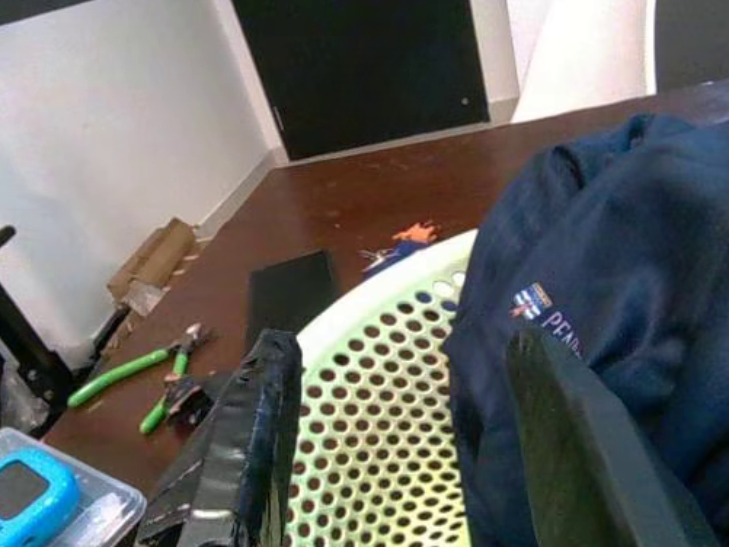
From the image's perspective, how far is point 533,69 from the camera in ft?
3.818

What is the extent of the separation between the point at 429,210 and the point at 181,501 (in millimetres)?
520

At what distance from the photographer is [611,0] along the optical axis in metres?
1.083

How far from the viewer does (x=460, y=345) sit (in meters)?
0.280

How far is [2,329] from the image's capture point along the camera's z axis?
3.872 ft

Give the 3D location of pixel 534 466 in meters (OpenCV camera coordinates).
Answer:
(0.026, 0.030, 0.092)

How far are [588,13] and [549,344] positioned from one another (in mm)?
1195

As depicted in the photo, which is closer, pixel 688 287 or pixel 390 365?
pixel 688 287

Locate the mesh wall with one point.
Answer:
[377, 440]

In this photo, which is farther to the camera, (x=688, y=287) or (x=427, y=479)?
(x=427, y=479)

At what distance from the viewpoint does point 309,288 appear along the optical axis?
1.636 ft

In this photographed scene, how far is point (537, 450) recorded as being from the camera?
9.1 cm

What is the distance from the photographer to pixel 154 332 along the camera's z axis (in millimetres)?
520

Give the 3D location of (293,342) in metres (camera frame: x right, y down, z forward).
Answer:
(-0.012, 0.012, 0.098)

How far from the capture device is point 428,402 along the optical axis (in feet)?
0.976

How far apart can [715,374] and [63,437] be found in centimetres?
41.7

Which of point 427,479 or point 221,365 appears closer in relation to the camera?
point 427,479

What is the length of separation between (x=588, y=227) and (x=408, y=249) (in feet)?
0.784
